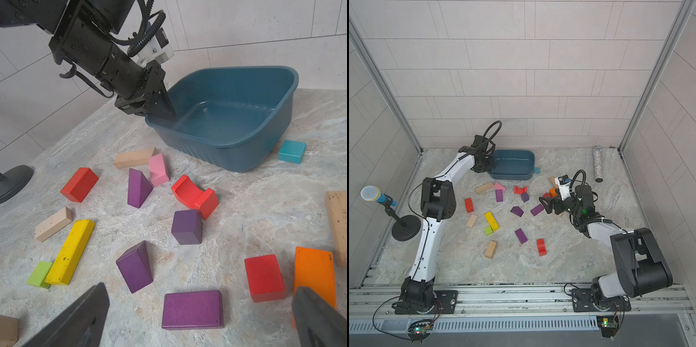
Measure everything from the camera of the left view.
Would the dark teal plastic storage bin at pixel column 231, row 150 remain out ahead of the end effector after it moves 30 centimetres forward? nope
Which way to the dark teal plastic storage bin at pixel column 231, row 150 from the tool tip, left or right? Relative to my fingers, the dark teal plastic storage bin at pixel column 231, row 150 is on my right.
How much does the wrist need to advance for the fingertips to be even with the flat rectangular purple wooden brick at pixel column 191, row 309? Ignoring sideways offset, the flat rectangular purple wooden brick at pixel column 191, row 309 is ahead of the fingertips along the gripper's axis by 55 millimetres.
